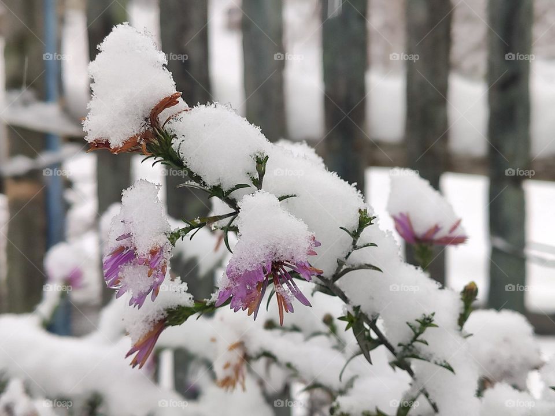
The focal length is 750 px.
Please estimate how far the snow-covered plant at (422,215) lies from the pink flower at (259,281). Give it in inches. A rough figure will do. Just the number. Answer: 5
What's your best estimate of how long the pink flower at (259,281) is? Give it in inches. A rough figure will do. Just the number. Answer: 1
From this vantage point, how far off is the snow-covered plant at (422,215)? Give it in inches. A rough figure will do. Just the number. Answer: 12
